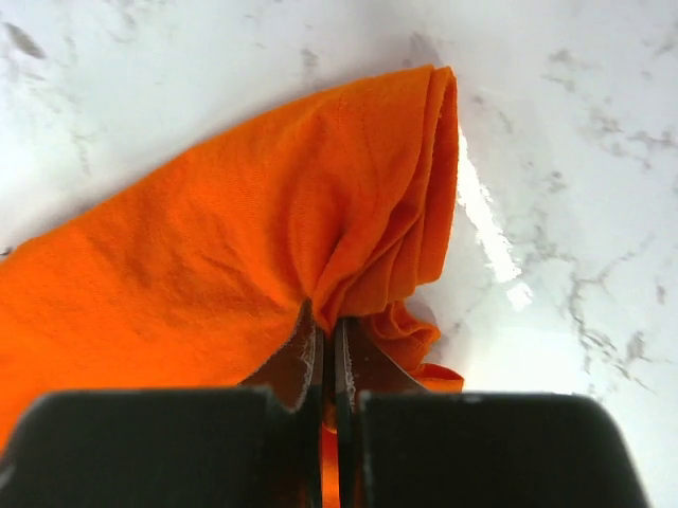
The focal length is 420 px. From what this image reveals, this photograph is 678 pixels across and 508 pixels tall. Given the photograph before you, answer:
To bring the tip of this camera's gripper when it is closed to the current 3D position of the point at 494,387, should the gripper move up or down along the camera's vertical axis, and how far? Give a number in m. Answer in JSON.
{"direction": "down", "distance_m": 0.031}

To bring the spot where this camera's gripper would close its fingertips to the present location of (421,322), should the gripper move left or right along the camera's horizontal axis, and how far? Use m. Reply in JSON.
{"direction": "right", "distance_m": 0.032}

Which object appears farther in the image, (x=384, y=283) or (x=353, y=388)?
(x=384, y=283)

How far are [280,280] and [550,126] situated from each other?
0.096m

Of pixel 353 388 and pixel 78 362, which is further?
pixel 78 362

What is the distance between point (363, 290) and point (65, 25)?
12.3cm

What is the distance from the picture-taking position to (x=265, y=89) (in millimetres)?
126

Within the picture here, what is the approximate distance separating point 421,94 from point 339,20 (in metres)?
0.032

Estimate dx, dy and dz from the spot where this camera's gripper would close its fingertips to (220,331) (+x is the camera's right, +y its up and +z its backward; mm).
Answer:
(-41, -8, -5)

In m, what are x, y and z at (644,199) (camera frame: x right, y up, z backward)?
(0.094, 0.017, -0.125)

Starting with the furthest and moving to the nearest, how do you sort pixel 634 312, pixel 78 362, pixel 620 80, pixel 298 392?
pixel 78 362
pixel 634 312
pixel 620 80
pixel 298 392

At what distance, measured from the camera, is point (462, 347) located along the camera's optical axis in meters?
0.153

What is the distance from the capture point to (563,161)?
12.3 centimetres

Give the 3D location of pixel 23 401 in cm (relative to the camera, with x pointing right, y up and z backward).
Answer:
(-13.9, -6.5, -18.2)

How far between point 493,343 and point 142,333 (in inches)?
5.22

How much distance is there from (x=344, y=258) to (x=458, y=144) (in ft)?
0.155

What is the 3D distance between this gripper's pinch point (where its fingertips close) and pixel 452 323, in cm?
4.4

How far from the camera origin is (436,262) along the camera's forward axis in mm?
135

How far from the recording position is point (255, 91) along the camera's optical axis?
0.415ft

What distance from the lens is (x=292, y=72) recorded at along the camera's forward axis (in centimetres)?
12.3

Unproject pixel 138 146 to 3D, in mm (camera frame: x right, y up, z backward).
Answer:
(-67, 36, -138)

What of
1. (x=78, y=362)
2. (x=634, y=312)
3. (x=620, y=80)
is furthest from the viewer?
(x=78, y=362)

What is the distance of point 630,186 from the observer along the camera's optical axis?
0.406ft

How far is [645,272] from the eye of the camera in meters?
0.134

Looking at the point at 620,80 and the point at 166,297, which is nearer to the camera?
the point at 620,80

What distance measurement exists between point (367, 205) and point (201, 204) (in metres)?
0.055

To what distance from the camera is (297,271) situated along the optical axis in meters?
0.138
